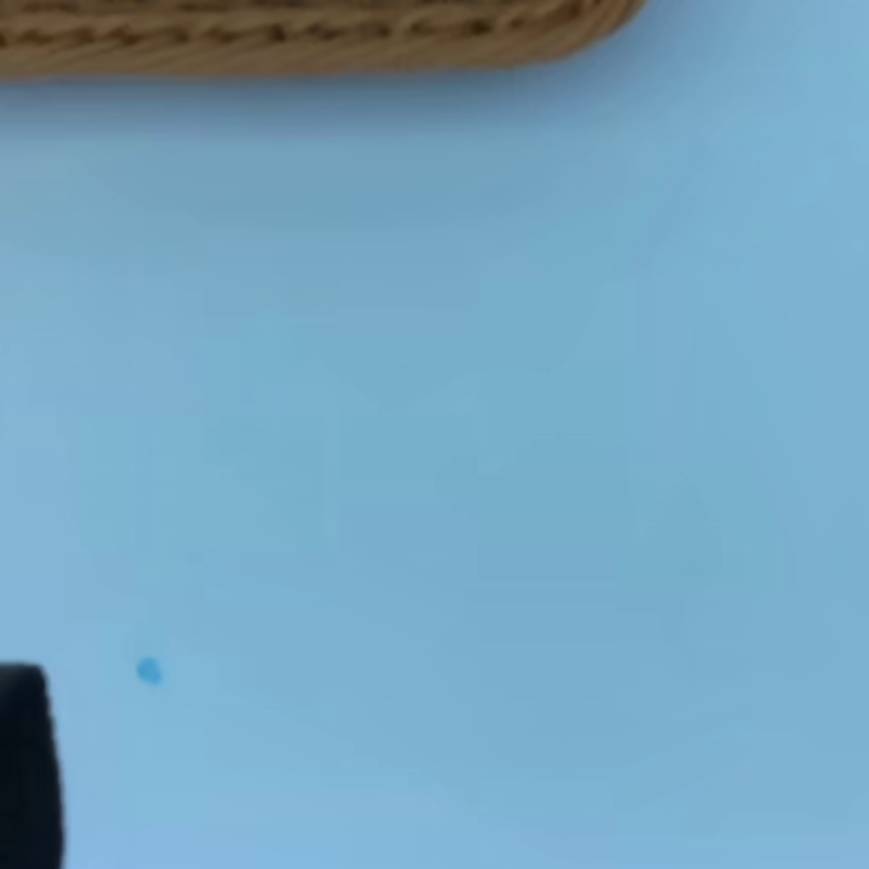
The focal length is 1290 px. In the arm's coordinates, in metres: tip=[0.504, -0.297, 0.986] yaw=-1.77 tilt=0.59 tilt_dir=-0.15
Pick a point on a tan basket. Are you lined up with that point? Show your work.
Tan basket: pixel (221, 39)
Spot straight below the gripper: (519, 674)
Error right in the image ≈ -0.076 m
Error up in the image ≈ 0.165 m
Image right, in the arm's axes = (cos(yaw), sin(yaw)) = (cos(-1.77), sin(-1.77)) = (-0.198, -0.980)
Image up, in the arm's axes = (-sin(yaw), cos(yaw)) = (0.980, -0.198)
Move = error right × image right + error up × image up = -0.076 × (-0.198, -0.980) + 0.165 × (0.980, -0.198) = (0.177, 0.042) m
Target = tip + move = (0.504, -0.297) + (0.177, 0.042) = (0.681, -0.255) m
Length of the move = √(0.177² + 0.042²) = 0.182 m
Lined up (within 0.02 m)? 0.182 ≥ 0.02, so no
